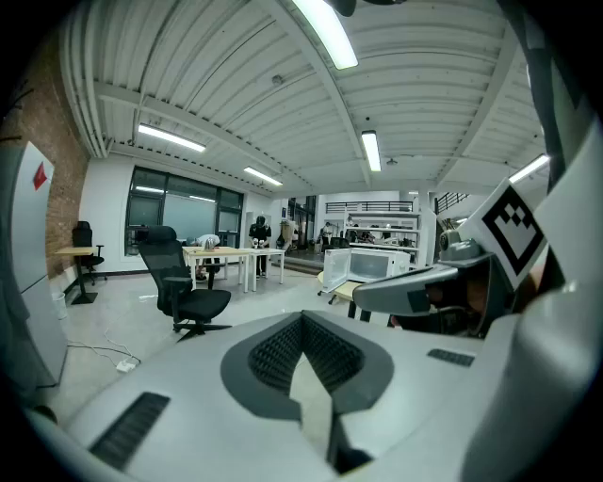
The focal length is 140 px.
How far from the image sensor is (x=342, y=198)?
5.757 metres

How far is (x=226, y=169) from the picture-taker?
3591 mm

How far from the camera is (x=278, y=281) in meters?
3.248

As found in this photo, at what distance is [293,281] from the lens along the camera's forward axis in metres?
3.421

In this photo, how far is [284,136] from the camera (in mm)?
2278

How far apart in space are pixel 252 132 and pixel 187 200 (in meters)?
2.662

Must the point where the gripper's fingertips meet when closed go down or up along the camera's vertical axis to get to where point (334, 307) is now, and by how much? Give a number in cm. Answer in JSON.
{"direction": "down", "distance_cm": 102.7}

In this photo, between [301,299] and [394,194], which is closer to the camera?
[301,299]

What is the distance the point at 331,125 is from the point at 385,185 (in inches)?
104.65

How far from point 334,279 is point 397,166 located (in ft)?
11.430

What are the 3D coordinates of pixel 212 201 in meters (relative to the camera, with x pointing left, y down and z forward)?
(2.726, -1.206, 3.895)

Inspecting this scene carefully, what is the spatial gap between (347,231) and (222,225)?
3910 millimetres

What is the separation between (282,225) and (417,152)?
506.8 centimetres

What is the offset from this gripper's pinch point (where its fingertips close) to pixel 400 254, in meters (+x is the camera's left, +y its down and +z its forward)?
(-0.668, 0.039, 0.742)

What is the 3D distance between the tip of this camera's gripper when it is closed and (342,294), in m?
0.790

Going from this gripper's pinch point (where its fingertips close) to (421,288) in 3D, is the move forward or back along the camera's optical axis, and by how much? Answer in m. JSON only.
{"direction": "back", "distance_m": 0.020}

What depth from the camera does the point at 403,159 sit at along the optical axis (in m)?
2.475

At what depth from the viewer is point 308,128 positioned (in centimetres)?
202.7

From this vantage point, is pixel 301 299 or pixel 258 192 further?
pixel 258 192

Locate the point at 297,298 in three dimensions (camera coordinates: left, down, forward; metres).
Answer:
(0.071, 1.029, 2.424)

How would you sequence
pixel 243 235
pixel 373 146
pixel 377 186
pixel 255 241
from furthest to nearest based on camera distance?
pixel 243 235
pixel 377 186
pixel 255 241
pixel 373 146

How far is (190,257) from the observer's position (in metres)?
1.657

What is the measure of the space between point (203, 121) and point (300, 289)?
355.5 cm

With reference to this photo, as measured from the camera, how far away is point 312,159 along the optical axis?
306.6cm

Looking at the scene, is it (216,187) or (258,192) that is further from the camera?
(258,192)

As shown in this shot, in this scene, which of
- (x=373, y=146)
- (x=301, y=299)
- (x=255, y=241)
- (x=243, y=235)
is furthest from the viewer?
(x=243, y=235)

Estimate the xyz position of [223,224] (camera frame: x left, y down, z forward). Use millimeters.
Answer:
(2540, -544, 4332)
